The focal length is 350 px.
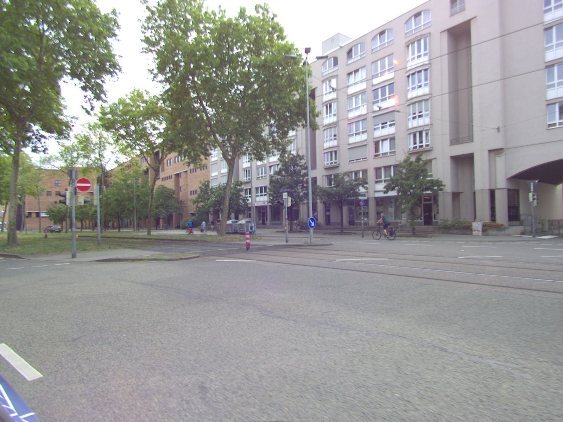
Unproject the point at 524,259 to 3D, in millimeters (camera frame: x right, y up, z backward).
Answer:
(7949, -1550, -11611)

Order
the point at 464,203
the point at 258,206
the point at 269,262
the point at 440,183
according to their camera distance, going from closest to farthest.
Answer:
the point at 269,262
the point at 440,183
the point at 464,203
the point at 258,206

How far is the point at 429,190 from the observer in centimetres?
2822

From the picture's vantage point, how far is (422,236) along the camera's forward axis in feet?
94.2

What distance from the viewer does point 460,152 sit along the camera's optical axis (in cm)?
2969

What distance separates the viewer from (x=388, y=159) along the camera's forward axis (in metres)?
35.0

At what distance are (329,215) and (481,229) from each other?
2011 centimetres

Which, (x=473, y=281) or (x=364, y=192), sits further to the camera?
(x=364, y=192)

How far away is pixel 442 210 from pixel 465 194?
2.66 metres

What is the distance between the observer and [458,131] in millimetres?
31557

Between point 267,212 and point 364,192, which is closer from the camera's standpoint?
point 364,192

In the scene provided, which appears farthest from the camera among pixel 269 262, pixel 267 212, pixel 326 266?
pixel 267 212

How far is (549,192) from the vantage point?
33.5m

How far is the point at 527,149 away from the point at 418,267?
2217 centimetres

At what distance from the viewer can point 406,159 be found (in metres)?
28.8

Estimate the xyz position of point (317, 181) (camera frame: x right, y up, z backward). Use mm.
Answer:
(4388, 3547, -43095)

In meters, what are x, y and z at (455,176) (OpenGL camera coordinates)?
(15.24, 2.98, -30.95)

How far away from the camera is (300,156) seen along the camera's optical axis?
4523 centimetres

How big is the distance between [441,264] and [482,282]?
8.96 ft

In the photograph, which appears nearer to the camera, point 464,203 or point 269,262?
point 269,262

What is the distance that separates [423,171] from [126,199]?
5186 cm

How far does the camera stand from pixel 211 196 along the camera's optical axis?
56079mm

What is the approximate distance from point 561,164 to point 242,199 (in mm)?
35240
